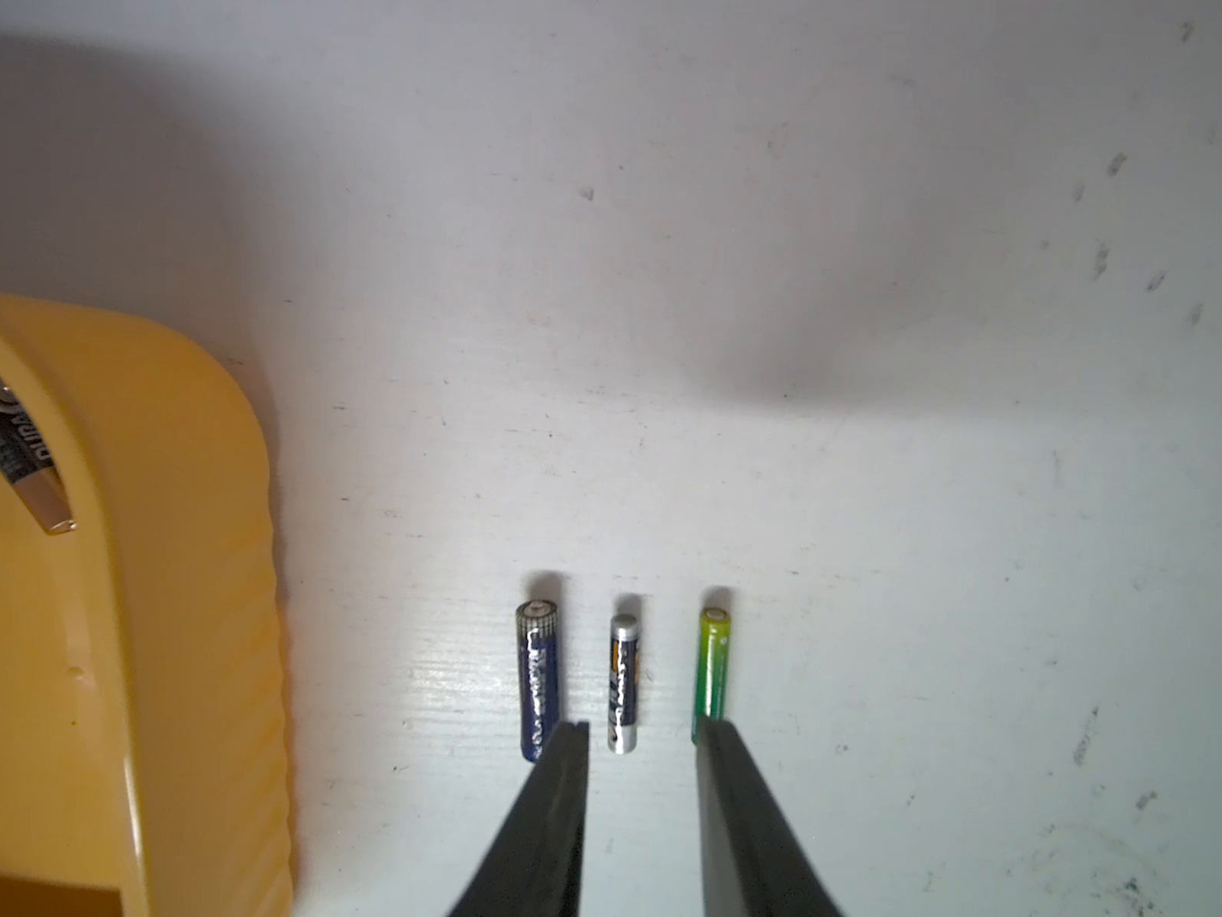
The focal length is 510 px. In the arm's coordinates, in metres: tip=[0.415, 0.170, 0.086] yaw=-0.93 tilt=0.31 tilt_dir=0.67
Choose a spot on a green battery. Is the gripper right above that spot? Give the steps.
Green battery: pixel (716, 619)
Going straight down, the gripper lands at: (640, 586)
Offset right in the picture ≈ 0.025 m
Offset up in the picture ≈ -0.007 m
Picture right, in the arm's axes = (cos(yaw), sin(yaw)) = (cos(-0.93), sin(-0.93)) = (0.598, -0.802)
Picture up, in the arm's axes = (-sin(yaw), cos(yaw)) = (0.802, 0.598)
Move = offset right × picture right + offset up × picture up = 0.025 × (0.598, -0.802) + (-0.007) × (0.802, 0.598) = (0.009, -0.024) m
Goal = tip + move = (0.415, 0.170) + (0.009, -0.024) = (0.424, 0.146) m
Length of the move = √(0.009² + (-0.024)²) = 0.026 m
Lined up (within 0.02 m)? 0.026 ≥ 0.02, so no
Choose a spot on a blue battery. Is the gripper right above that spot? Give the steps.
Blue battery: pixel (538, 632)
Going straight down, the gripper lands at: (640, 586)
Offset right in the picture ≈ -0.030 m
Offset up in the picture ≈ -0.009 m
Picture right, in the arm's axes = (cos(yaw), sin(yaw)) = (cos(-0.93), sin(-0.93)) = (0.598, -0.802)
Picture up, in the arm's axes = (-sin(yaw), cos(yaw)) = (0.802, 0.598)
Move = offset right × picture right + offset up × picture up = -0.030 × (0.598, -0.802) + (-0.009) × (0.802, 0.598) = (-0.025, 0.019) m
Goal = tip + move = (0.415, 0.170) + (-0.025, 0.019) = (0.390, 0.189) m
Length of the move = √((-0.025)² + 0.019²) = 0.031 m
Lined up (within 0.02 m)? 0.031 ≥ 0.02, so no
